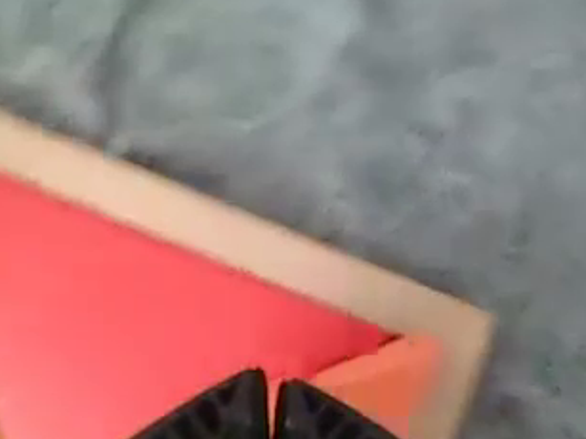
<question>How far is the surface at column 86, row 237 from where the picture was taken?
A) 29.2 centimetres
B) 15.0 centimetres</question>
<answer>B) 15.0 centimetres</answer>
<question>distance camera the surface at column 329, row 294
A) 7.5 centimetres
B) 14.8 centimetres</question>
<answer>B) 14.8 centimetres</answer>
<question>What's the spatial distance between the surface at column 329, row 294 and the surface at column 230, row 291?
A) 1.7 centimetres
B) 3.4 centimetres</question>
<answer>A) 1.7 centimetres</answer>
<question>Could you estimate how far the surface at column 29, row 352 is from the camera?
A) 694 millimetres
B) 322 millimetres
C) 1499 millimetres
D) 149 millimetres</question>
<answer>D) 149 millimetres</answer>
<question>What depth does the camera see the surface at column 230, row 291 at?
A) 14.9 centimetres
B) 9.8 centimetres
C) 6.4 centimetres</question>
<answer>A) 14.9 centimetres</answer>
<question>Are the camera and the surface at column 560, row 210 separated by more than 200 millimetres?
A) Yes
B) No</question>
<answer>B) No</answer>
